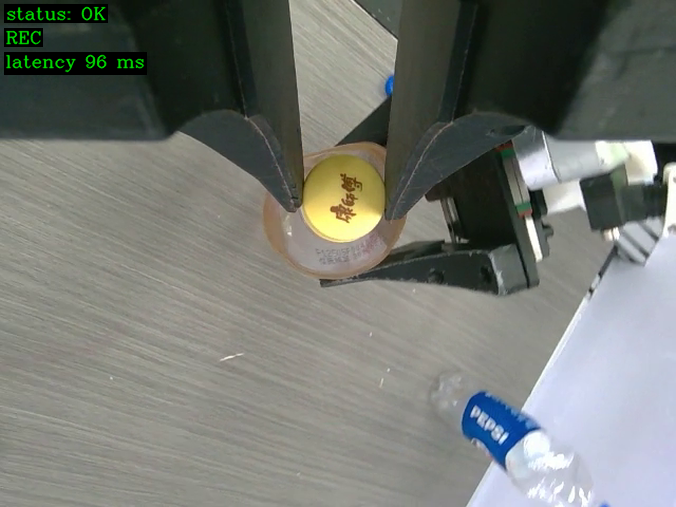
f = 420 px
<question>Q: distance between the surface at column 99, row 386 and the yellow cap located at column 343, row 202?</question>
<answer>about 36.3 centimetres</answer>
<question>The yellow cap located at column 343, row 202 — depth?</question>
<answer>about 14.2 centimetres</answer>
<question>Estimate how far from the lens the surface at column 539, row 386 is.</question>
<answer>about 60.6 centimetres</answer>
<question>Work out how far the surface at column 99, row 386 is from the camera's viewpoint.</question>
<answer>about 38.7 centimetres</answer>
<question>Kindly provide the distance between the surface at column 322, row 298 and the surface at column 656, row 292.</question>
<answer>about 49.9 centimetres</answer>
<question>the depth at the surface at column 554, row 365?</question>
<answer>about 61.9 centimetres</answer>
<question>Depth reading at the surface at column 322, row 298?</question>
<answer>about 45.3 centimetres</answer>
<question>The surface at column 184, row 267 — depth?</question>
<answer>about 39.5 centimetres</answer>
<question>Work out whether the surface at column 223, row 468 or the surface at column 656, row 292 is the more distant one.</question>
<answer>the surface at column 656, row 292</answer>
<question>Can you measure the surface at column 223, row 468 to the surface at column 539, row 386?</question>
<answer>about 45.3 centimetres</answer>
